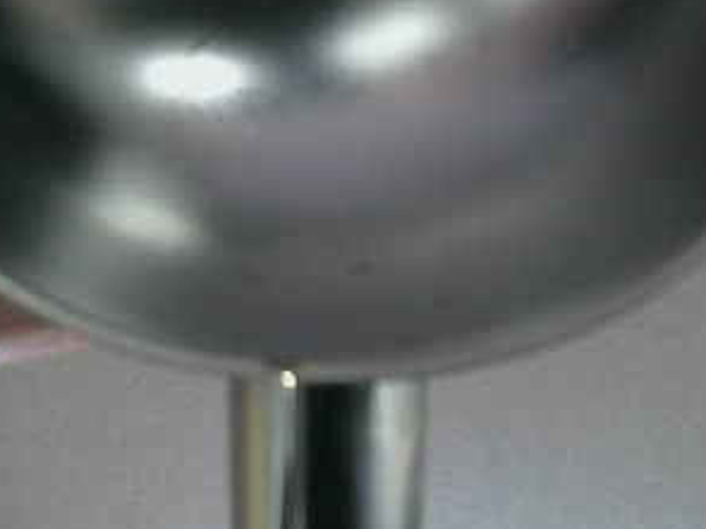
For this image, is the surface at (87,266) less than 6 cm away from the camera?
=> No
Is the surface at (216,106) more distant from the camera than 20 cm?
=> No
Estimate the distance between the camera and the surface at (549,341). (Unit: centimetres) Reply in plain English.
=> Around 10.5 cm.
The surface at (424,187) from the surface at (22,252), distance? (Unit: centimetres) Reply in plain English.
=> roughly 3.9 cm
how far away is the surface at (39,175) from the camera in this shot
(Unit: centimetres) Reply in plain English.
=> Close to 9.8 cm.
Give me the range from the camera to the surface at (424,187). (Unit: centimetres) Reply in plain English.
=> That's 10.9 cm.
Quick one: depth of the surface at (22,252)? (Unit: centimetres) Reply in plain English.
=> It's 9.5 cm away.
i need the depth for the surface at (34,63)
(Unit: centimetres) Reply in plain English.
=> Around 10.2 cm.
